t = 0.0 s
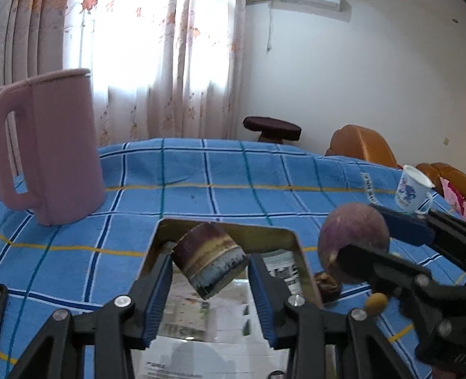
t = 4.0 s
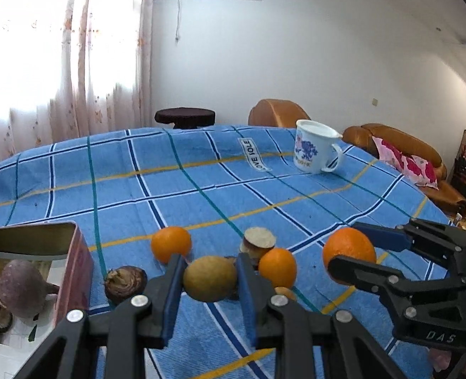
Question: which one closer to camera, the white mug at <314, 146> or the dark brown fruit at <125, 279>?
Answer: dark brown fruit

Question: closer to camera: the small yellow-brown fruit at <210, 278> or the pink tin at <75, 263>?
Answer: small yellow-brown fruit

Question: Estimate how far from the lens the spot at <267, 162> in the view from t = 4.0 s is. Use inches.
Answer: 18.0

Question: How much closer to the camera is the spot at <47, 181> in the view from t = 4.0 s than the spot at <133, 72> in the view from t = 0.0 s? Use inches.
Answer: 27.5

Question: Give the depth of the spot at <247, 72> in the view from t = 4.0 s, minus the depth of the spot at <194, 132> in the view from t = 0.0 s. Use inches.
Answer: 18.1

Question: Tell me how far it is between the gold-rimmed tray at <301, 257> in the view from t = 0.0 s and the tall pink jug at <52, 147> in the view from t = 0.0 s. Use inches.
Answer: 12.5

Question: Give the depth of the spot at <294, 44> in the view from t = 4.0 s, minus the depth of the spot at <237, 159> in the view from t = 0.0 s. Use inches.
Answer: 64.6

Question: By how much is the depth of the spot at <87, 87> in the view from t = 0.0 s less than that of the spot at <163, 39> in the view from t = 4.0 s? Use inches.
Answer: 69.1

